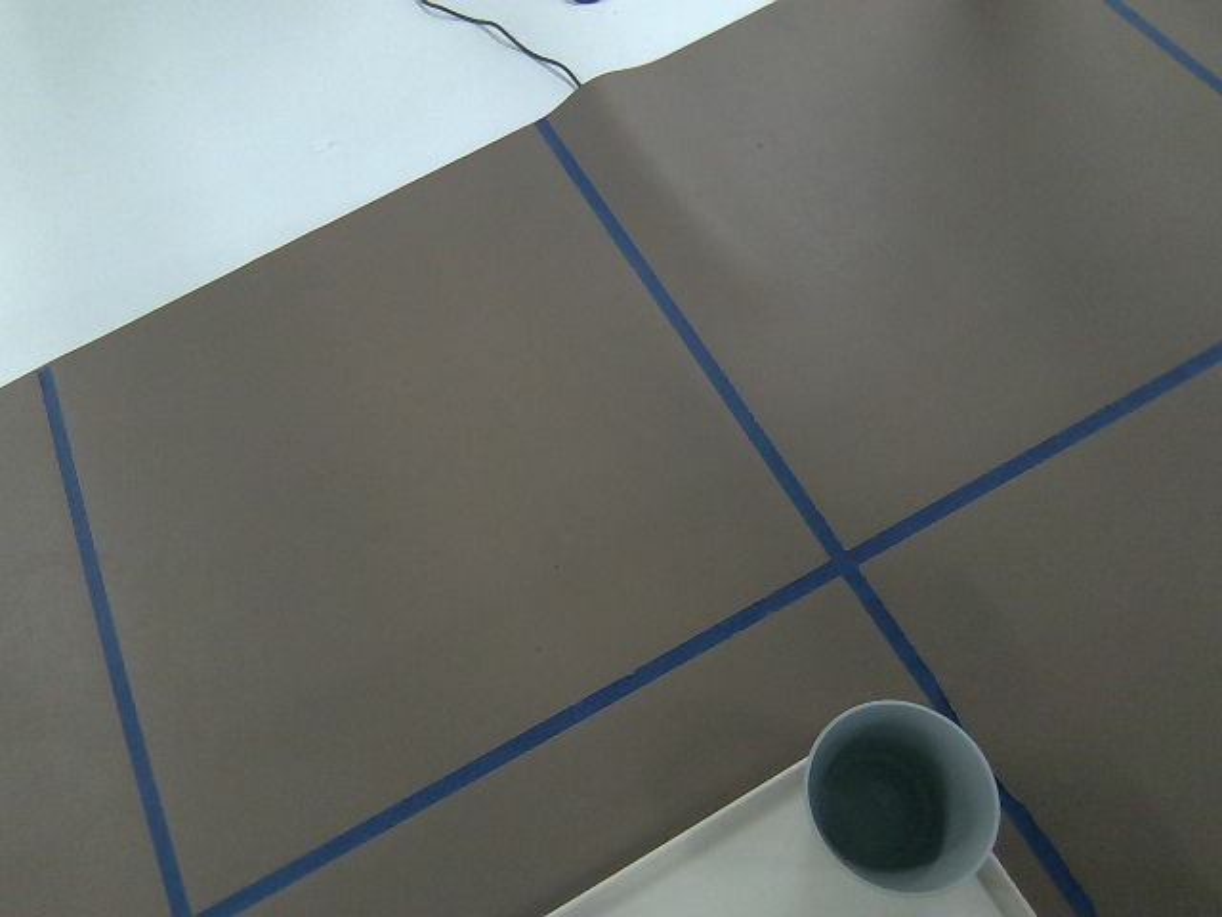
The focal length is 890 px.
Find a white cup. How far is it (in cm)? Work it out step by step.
Pixel: (902, 788)
Endpoints: (840, 860), (964, 735)
Size in pixels = √((964 − 840)² + (860 − 735)²) = 176 px
Actual size ≈ 8.7 cm
Distance = focal length × actual size ÷ size in pixels = 890 × 8.7 ÷ 176 = 44.0 cm
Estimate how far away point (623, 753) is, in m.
0.46
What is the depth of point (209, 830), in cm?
47.6
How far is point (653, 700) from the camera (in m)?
0.47
